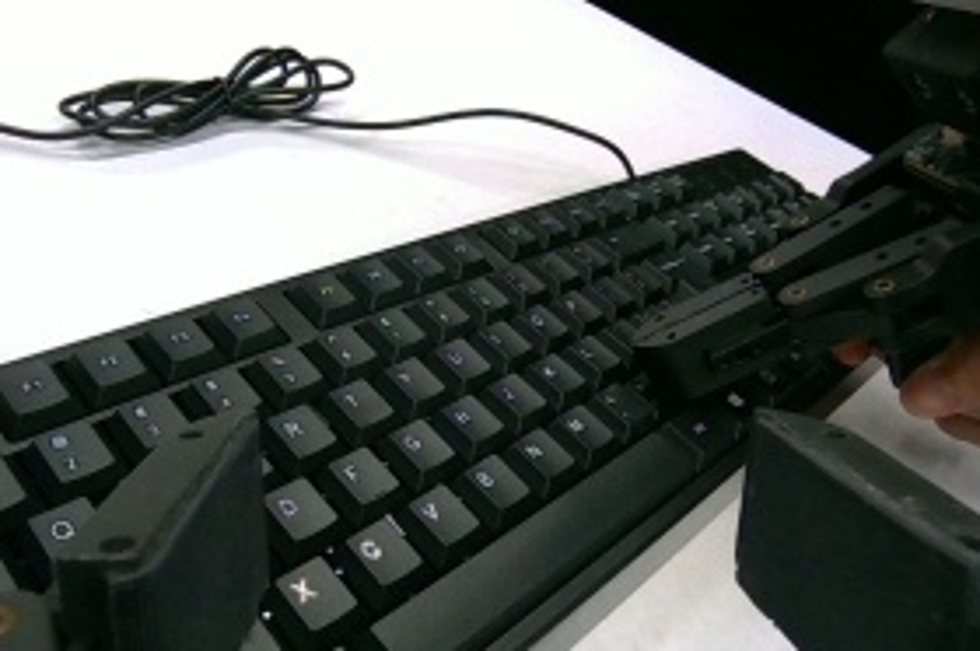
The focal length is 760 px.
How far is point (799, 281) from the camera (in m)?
0.225
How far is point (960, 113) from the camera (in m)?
0.195
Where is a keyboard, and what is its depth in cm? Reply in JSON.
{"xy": [488, 463], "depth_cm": 19.7}
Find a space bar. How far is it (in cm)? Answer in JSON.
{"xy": [425, 638], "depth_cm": 16.0}
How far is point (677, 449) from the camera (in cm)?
22.2
